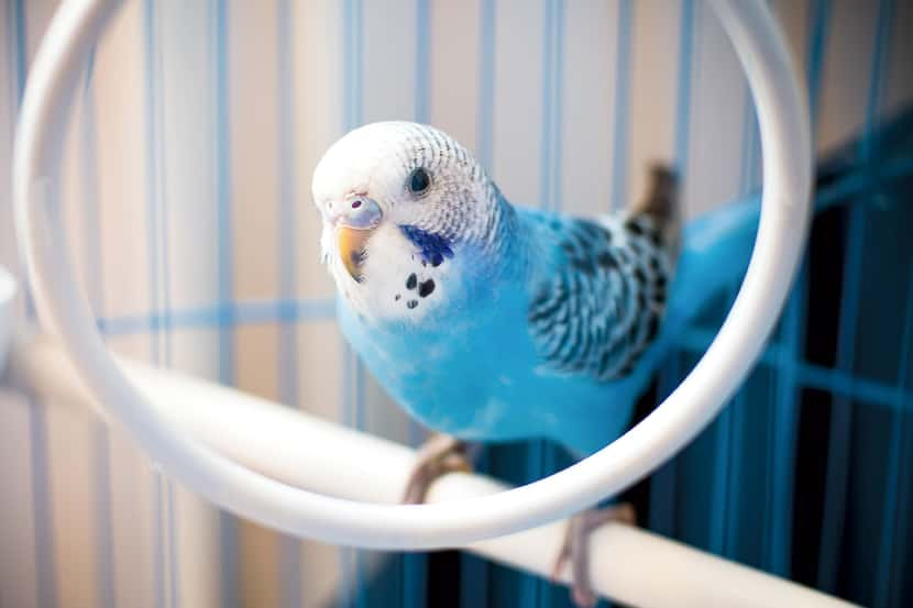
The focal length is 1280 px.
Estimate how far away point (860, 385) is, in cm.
28.2
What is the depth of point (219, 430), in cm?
25.8
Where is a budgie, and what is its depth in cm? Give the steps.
Position in the image: (507, 290)
Endpoints: (322, 234), (669, 340)
Size in the image = √((669 - 322)² + (340 - 234)²) = 363 px
Actual size ≈ 5.8 cm
Distance = focal length · actual size / size in the image = 1280 · 5.8 / 363 = 20.5 cm
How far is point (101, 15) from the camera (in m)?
0.15
